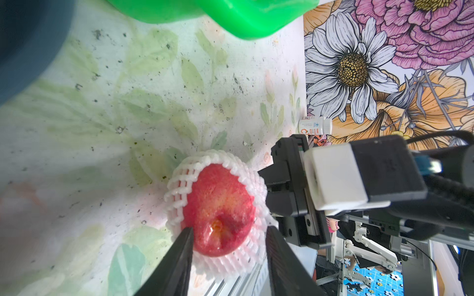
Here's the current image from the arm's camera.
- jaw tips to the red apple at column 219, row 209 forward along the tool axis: 1.4cm
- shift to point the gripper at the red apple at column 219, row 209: 0.8cm left, then 0.6cm up
